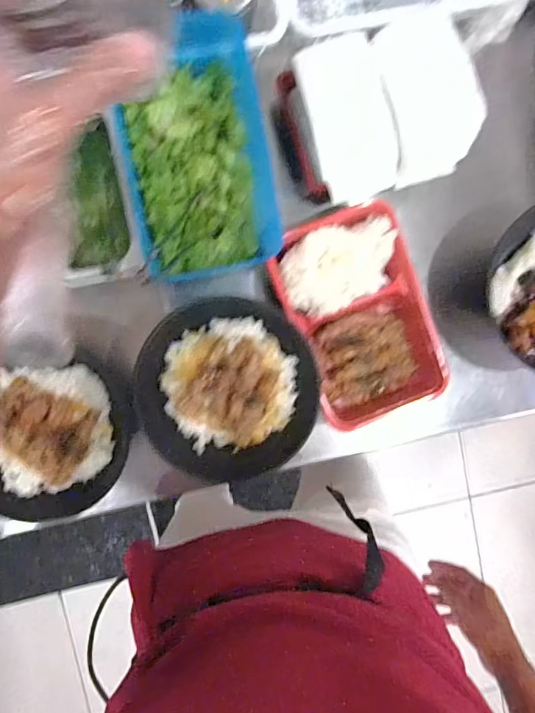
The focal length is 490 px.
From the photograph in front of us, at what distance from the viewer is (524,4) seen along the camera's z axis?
539 mm

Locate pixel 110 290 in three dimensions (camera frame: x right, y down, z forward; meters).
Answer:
(-0.173, -0.071, 0.526)

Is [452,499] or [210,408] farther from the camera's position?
[452,499]

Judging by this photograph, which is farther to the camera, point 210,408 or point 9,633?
point 9,633

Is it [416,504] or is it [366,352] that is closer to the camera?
[366,352]

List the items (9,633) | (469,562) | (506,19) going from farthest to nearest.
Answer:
(469,562) > (9,633) > (506,19)

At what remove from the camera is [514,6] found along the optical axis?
20.89 inches

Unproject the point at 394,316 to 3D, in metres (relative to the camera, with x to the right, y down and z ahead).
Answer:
(0.143, -0.043, 0.569)

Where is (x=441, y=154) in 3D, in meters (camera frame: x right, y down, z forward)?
(0.175, -0.202, 0.524)

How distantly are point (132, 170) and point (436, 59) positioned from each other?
306 millimetres

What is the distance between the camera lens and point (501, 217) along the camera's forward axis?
586 mm

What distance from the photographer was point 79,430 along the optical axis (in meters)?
0.471

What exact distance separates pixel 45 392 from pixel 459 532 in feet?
4.461

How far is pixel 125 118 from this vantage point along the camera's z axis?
18.42 inches

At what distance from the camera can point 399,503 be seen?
1.527 m

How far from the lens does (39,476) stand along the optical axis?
0.470 meters

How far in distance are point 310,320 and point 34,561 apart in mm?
1172

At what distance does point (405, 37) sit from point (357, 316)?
265 mm

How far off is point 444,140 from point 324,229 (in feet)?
0.465

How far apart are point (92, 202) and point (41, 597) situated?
47.34 inches

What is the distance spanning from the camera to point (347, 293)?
0.518 metres

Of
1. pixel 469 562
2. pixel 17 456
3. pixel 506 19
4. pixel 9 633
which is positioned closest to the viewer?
pixel 17 456

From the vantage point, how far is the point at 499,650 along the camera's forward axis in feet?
1.689
